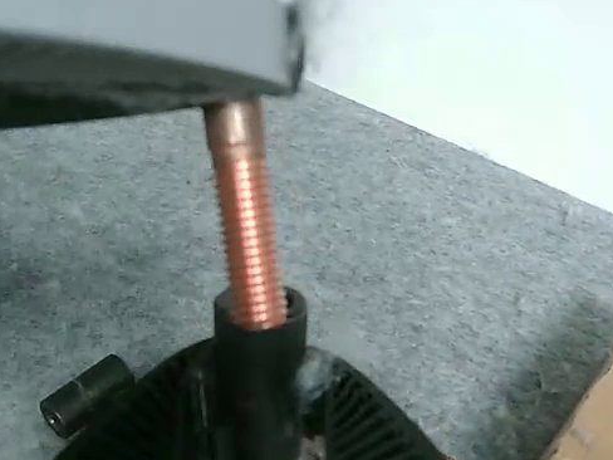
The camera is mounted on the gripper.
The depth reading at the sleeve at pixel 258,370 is eleven centimetres.
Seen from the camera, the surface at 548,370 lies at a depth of twenty-nine centimetres.
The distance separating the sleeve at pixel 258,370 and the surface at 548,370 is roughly twenty-three centimetres.
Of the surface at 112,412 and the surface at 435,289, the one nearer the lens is the surface at 112,412.
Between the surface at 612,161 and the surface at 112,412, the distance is forty-three centimetres.
